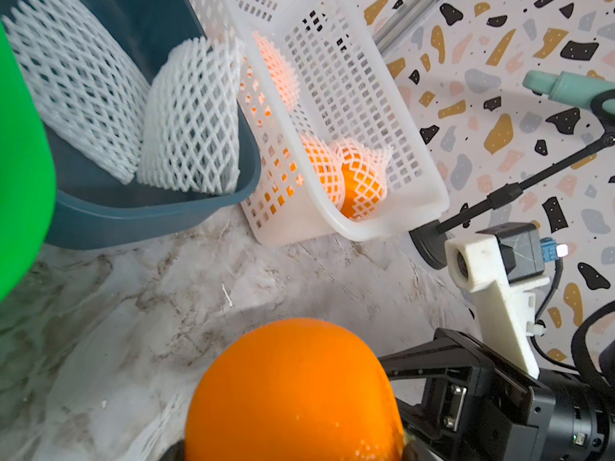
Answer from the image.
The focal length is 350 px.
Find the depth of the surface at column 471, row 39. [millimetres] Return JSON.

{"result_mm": 645}

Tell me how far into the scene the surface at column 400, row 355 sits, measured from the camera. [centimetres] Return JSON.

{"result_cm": 23.6}

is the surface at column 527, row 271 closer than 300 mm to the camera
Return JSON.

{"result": true}

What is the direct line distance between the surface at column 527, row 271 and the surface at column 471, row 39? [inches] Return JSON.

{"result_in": 22.2}

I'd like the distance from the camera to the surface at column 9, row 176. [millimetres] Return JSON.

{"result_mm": 109}

